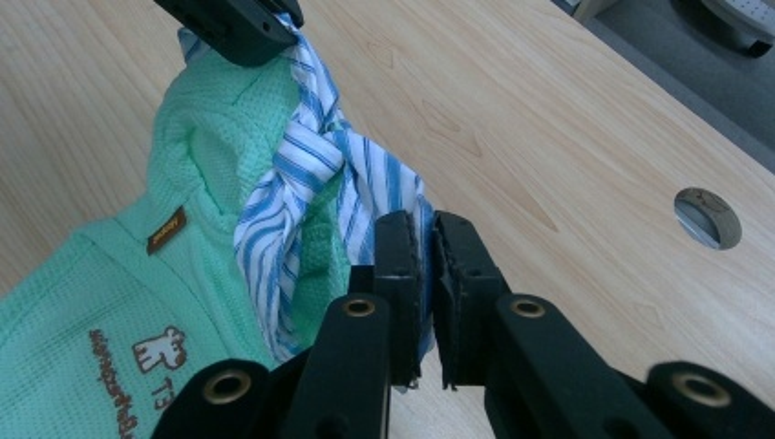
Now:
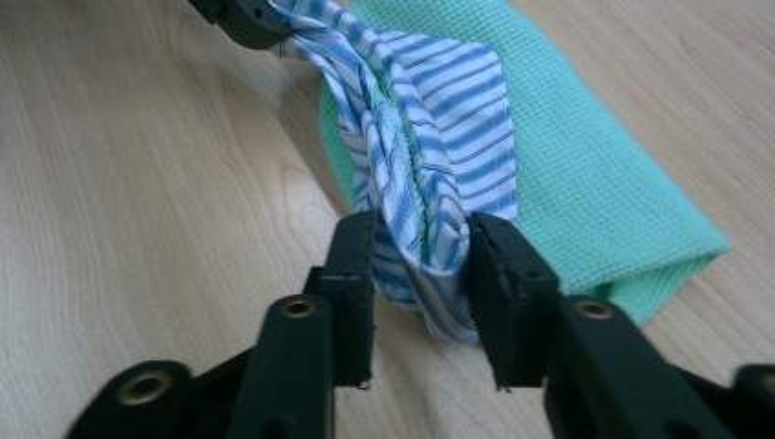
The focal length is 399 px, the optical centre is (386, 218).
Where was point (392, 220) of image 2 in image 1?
moved
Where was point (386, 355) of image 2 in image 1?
out of view
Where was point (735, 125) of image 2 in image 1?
hidden
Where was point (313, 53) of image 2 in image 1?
moved
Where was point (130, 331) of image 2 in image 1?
out of view
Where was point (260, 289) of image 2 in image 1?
out of view
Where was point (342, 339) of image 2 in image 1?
on the gripper
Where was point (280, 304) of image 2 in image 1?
on the gripper
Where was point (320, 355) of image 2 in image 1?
on the gripper
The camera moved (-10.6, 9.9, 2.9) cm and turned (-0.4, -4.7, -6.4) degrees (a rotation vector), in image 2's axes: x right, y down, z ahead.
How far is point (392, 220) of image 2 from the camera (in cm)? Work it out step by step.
Same point in image 1: it moved, so can't triangulate
Depth ≈ 9.3 cm
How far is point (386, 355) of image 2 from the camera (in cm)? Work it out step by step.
Same point in image 1: out of view, so can't triangulate
Depth ≈ 13.3 cm
